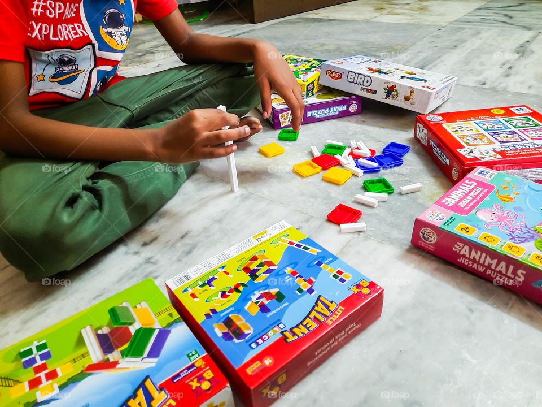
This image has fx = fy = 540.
- What's the biggest dimension of the red plastic block near 344,215?
A) 4 cm
B) 7 cm
C) 21 cm
D) 12 cm
- A
- Estimate depth: the red plastic block near 344,215.
A) 42 cm
B) 70 cm
- B
- Can you tell me which is farther away, the white plastic stick in hand near 230,161 or the bird puzzle box near 388,82?
A) the bird puzzle box
B) the white plastic stick in hand
- A
